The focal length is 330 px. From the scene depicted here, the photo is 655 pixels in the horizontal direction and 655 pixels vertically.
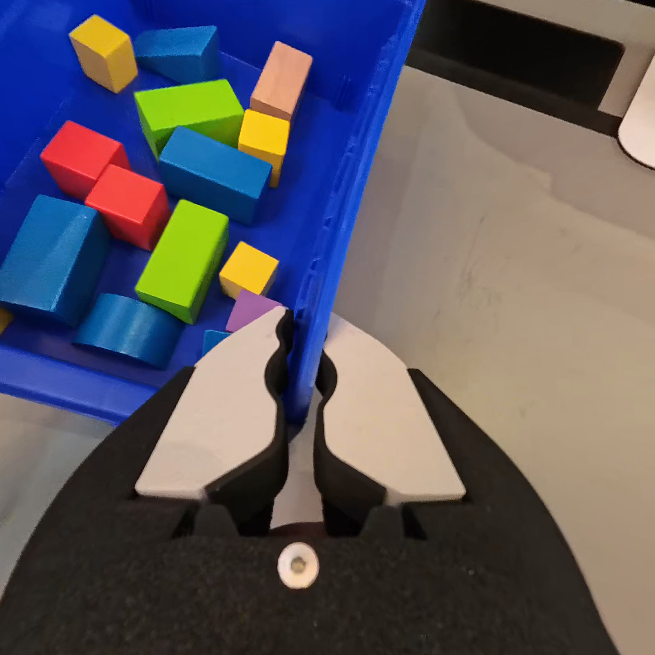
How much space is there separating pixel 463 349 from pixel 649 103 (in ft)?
0.888

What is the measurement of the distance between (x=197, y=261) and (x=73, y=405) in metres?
0.088

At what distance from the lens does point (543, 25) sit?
13.19 inches

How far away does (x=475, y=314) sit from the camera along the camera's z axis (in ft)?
0.740

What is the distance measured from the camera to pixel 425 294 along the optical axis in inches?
9.05

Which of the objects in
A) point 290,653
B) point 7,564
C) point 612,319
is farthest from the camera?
point 612,319

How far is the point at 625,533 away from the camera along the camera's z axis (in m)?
0.182

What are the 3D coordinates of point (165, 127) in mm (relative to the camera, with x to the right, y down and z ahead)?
(-95, -115, 188)

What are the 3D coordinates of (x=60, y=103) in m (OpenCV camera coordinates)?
(-0.169, -0.140, 0.197)

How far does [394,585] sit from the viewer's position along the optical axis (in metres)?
0.047

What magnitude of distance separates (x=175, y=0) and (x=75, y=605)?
1.097 feet

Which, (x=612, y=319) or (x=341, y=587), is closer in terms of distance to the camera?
(x=341, y=587)

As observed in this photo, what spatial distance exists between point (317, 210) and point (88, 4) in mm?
187

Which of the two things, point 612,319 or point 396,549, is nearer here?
point 396,549

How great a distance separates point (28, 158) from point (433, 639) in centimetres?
27.8

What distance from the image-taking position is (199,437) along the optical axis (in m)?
0.070

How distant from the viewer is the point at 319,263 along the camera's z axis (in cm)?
13.8

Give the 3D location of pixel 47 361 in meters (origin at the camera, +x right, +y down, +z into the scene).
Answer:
(-0.111, 0.013, 0.120)

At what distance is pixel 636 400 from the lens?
0.685ft

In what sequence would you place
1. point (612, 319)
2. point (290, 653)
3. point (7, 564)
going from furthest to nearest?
1. point (612, 319)
2. point (7, 564)
3. point (290, 653)

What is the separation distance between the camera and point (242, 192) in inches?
7.48

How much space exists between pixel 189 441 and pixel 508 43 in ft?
1.405
